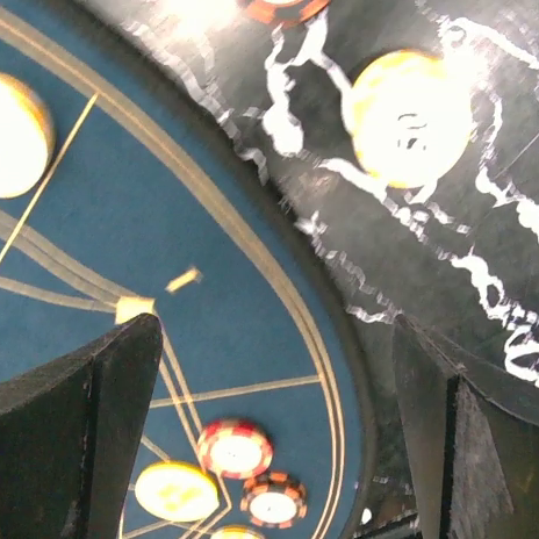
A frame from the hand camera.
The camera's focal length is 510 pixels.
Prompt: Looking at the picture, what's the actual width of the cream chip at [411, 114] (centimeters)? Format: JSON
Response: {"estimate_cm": 4.1}

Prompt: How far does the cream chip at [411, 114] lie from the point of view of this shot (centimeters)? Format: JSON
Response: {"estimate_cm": 17.2}

